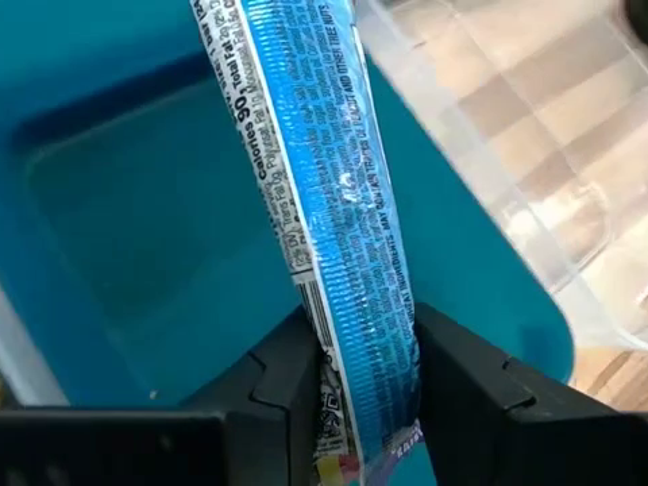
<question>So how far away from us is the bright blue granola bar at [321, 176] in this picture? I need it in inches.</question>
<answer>3.3 inches</answer>
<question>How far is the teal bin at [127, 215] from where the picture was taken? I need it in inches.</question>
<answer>7.1 inches</answer>
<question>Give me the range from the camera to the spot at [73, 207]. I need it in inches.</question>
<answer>6.9 inches</answer>
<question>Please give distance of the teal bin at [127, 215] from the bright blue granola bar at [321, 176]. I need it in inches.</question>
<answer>5.0 inches</answer>
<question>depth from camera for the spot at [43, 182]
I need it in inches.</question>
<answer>6.9 inches</answer>
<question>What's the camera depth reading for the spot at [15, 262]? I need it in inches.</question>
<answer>5.0 inches</answer>
